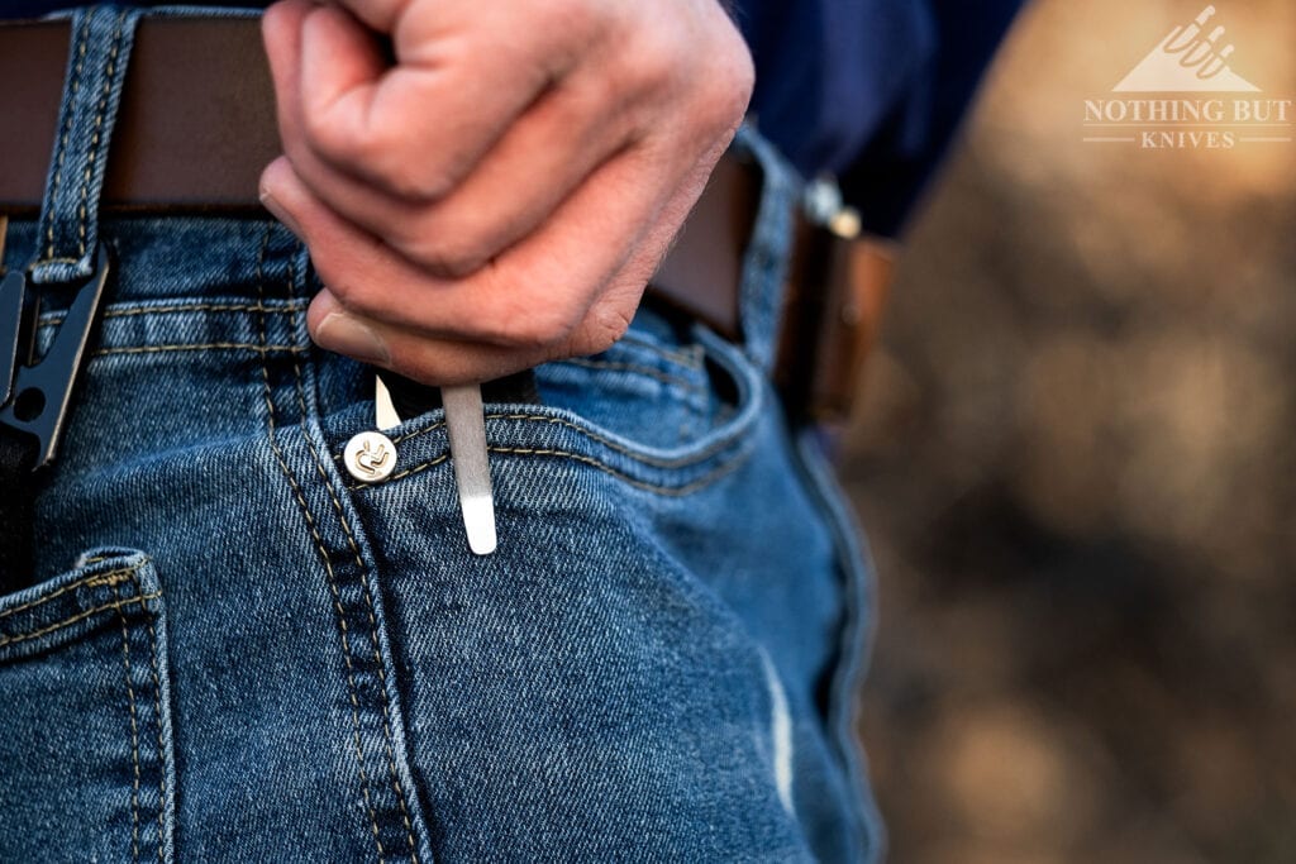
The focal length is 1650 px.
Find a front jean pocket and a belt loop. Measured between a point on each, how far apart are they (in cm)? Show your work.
Front jean pocket: pixel (608, 420), depth ≈ 31.4 cm
Belt loop: pixel (767, 247), depth ≈ 37.8 cm
Offset in the image plane ≈ 5.3 cm
Depth offset = 37.8 − 31.4 = 6.4 cm
Distance = √(offset in the image plane² + depth offset²) = √(5.3² + 6.4²) = 8.3 cm
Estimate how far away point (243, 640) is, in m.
0.28
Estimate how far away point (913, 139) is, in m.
0.48
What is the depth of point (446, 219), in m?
0.25
